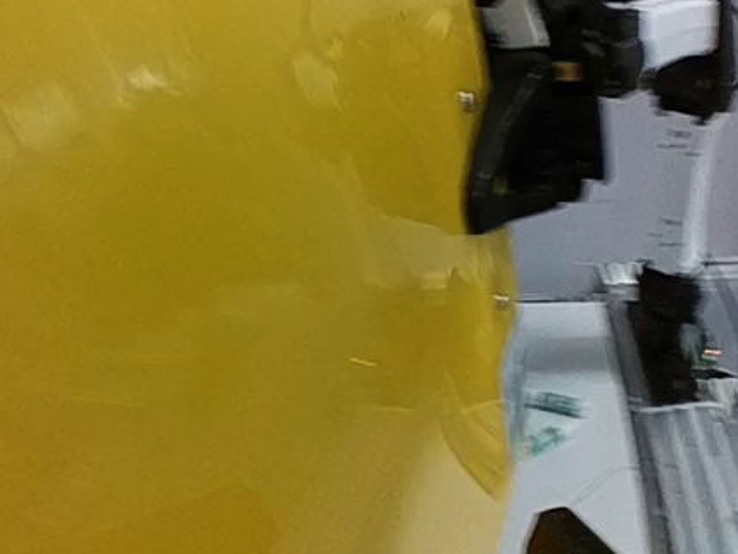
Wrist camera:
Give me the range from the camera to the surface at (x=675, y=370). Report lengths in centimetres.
68 centimetres
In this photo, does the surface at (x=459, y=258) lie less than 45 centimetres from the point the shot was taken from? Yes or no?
Yes
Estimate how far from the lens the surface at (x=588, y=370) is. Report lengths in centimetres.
74 centimetres
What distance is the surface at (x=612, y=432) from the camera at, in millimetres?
649 millimetres
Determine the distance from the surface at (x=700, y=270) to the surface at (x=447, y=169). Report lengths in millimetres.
590 millimetres
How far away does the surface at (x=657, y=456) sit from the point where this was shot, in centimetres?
60 centimetres
